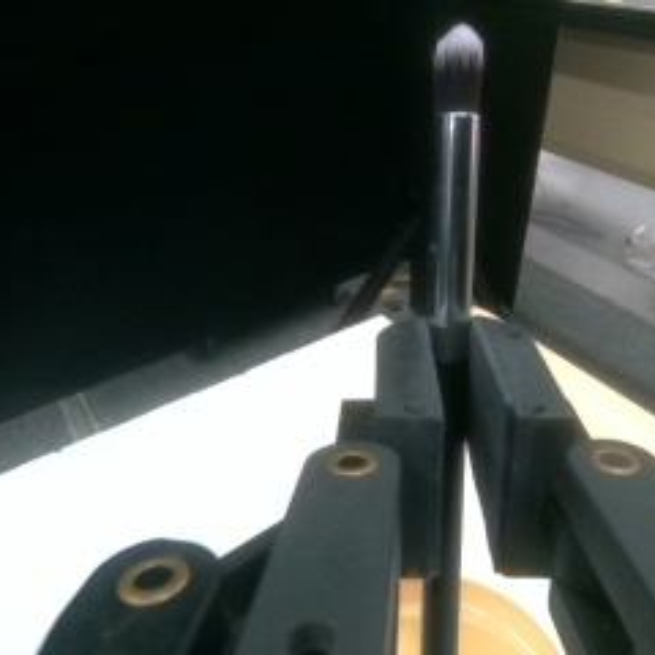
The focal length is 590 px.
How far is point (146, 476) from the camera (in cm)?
34.6
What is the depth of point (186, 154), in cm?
58.2
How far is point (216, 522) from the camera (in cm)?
32.1
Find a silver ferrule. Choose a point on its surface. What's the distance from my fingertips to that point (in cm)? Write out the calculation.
Where the fingertips would meet: at (438, 373), depth ≈ 11.2 cm
Silver ferrule: at (459, 124), depth ≈ 8.2 cm
Ahead = object depth - fingertip depth = 8.2 - 11.2 = -3.0 cm
Right of the fingertips ≈ 0.1 cm
Down from the fingertips ≈ -3.7 cm
Straight-line distance = √(ahead² + right² + down²) = √((-3.0)² + 0.1² + (-3.7)²) = 4.8 cm
